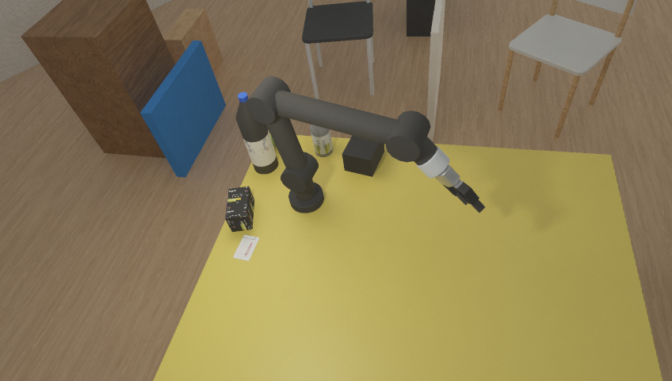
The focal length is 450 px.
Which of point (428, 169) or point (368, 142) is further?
point (368, 142)

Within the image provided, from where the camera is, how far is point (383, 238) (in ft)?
4.44

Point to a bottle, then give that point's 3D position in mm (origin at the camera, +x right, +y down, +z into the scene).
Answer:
(256, 139), at (-257, -165, 1458)

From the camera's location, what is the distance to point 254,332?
1209 mm

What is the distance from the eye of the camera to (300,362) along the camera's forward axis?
3.746ft

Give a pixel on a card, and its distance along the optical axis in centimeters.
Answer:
[246, 248], 138.8 centimeters

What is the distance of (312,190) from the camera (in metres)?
1.42

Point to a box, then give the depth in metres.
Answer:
(362, 155), 1.470 metres

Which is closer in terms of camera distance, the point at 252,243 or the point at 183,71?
the point at 252,243

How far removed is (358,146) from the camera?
150.0cm

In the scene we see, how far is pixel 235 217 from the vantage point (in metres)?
1.38

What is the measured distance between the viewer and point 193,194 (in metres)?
2.66

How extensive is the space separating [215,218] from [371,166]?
1.34m

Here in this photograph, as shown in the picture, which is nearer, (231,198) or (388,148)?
(388,148)

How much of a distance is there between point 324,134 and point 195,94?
156.0cm

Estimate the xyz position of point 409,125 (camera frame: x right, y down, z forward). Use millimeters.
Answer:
(174, -153, 1070)

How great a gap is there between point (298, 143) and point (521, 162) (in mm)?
743

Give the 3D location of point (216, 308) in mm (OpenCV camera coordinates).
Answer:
(-335, 331, 1268)

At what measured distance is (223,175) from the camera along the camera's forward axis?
8.997 feet

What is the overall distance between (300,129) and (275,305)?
71.58 inches
